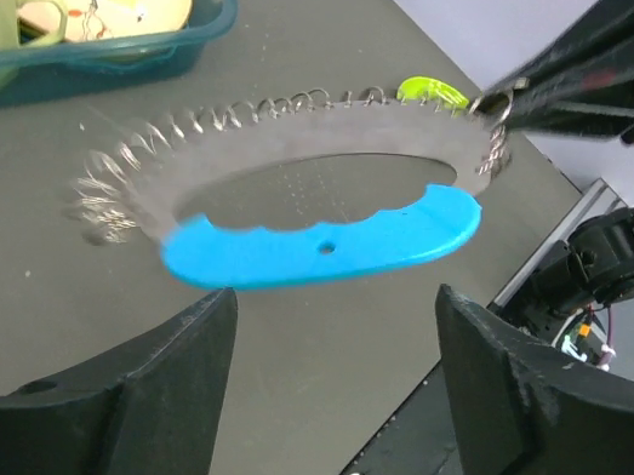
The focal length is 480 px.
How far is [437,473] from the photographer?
422 millimetres

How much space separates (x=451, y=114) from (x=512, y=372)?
0.550ft

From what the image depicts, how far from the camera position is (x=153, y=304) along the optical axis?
0.407 m

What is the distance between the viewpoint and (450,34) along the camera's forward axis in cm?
82.3

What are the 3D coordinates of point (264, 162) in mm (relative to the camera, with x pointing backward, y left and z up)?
(-223, 24, 35)

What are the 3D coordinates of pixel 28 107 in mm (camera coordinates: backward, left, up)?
(-455, 275, 124)

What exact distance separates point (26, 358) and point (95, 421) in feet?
1.145

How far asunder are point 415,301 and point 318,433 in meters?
0.180

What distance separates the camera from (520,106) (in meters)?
0.214

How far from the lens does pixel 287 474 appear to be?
381 mm

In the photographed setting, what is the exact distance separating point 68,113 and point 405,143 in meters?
0.385

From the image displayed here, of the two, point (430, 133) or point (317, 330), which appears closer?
point (430, 133)

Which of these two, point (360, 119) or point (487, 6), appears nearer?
point (360, 119)

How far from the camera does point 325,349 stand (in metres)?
0.446

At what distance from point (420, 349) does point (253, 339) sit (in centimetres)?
17.4

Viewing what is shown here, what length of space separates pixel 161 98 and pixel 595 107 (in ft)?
1.427

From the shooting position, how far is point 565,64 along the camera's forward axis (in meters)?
0.204

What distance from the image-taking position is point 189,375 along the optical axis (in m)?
0.104

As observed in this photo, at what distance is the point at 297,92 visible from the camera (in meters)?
0.604

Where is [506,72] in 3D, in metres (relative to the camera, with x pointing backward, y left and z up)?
(-0.788, -0.321, 0.280)

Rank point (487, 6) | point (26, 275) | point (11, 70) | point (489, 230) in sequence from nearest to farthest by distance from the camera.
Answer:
point (26, 275) < point (11, 70) < point (489, 230) < point (487, 6)

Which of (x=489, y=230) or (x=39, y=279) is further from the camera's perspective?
(x=489, y=230)

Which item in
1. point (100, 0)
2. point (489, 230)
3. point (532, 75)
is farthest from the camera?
point (489, 230)
